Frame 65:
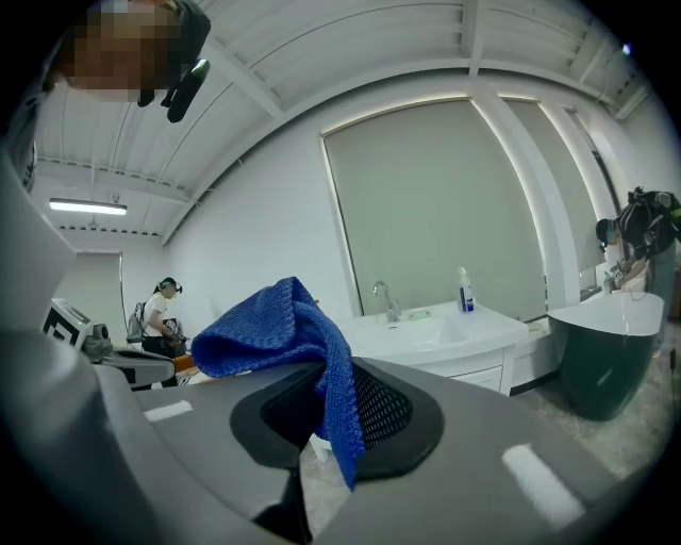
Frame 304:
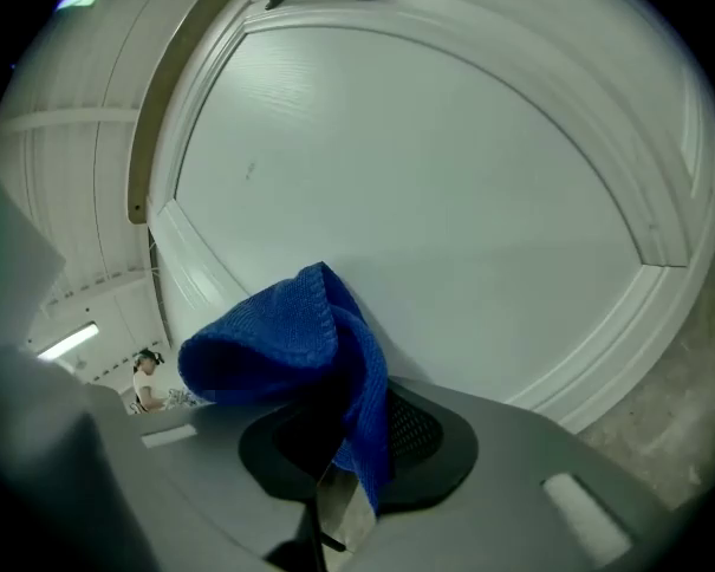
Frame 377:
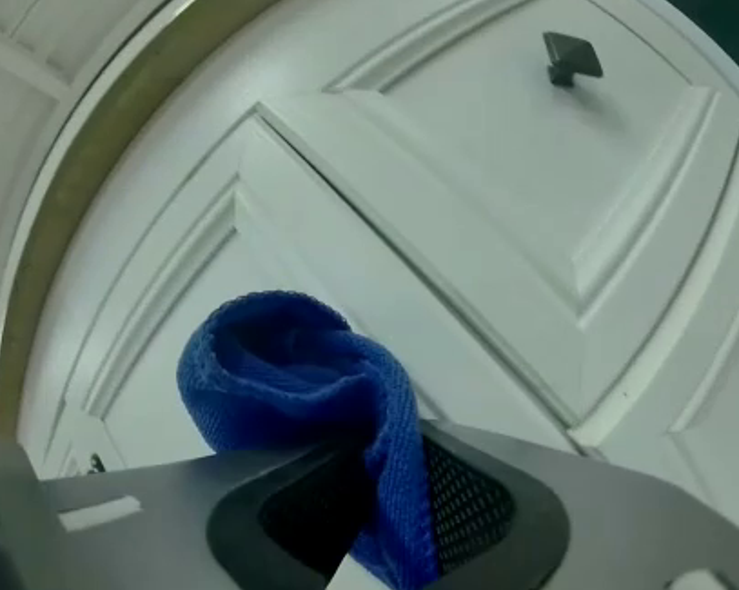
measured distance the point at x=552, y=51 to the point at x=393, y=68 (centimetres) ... 8.3
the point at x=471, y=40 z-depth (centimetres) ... 11.1
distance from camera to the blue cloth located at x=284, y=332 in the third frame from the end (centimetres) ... 9.3
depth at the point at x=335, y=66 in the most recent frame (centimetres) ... 12.3
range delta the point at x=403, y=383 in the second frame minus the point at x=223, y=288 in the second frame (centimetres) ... -4.3
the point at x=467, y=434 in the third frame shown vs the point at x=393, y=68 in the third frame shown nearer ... point at x=467, y=434 in the third frame shown
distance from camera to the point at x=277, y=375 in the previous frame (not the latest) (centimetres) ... 8.1
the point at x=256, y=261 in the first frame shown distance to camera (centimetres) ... 140.1
